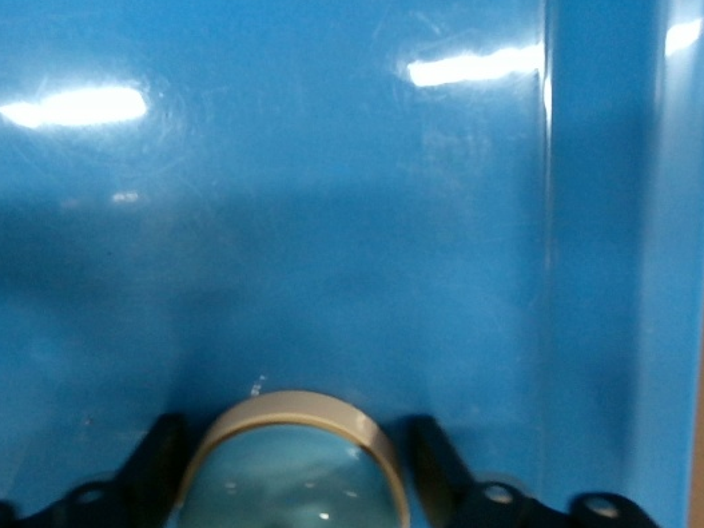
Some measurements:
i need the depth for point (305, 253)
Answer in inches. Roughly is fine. Somewhere near 6 inches.
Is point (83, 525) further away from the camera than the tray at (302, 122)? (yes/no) no
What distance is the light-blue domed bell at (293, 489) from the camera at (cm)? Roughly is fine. That's 12 centimetres.
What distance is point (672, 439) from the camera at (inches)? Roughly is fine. Roughly 5 inches from the viewpoint.
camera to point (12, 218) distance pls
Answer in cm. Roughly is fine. Estimated at 14 centimetres.
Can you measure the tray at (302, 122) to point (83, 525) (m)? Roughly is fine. The distance is about 0.10 metres.
